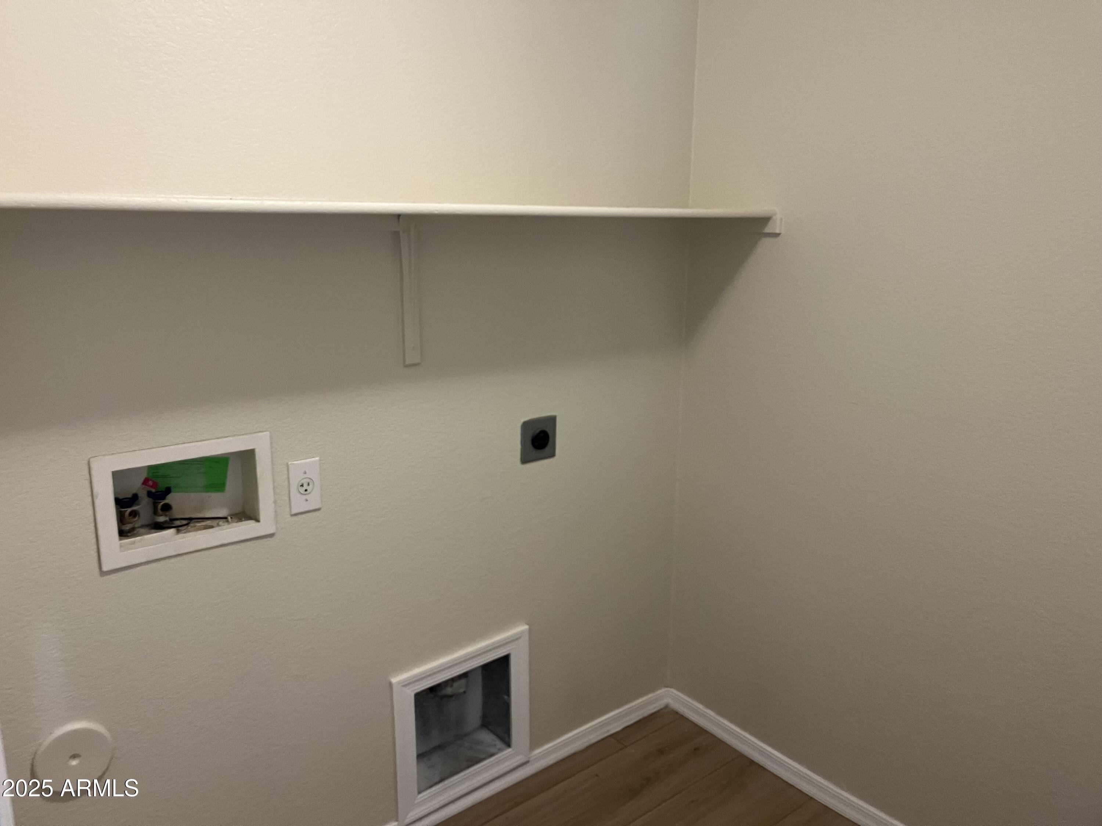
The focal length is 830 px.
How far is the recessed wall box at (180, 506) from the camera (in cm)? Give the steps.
Edge pixels: (94, 515), (272, 488)
Physical size ≈ 36.2 cm
Apparent size = √((272 - 94)² + (515 - 488)²) = 180 px
Depth = focal length · physical size / apparent size = 830 · 36.2 / 180 = 166.9 cm
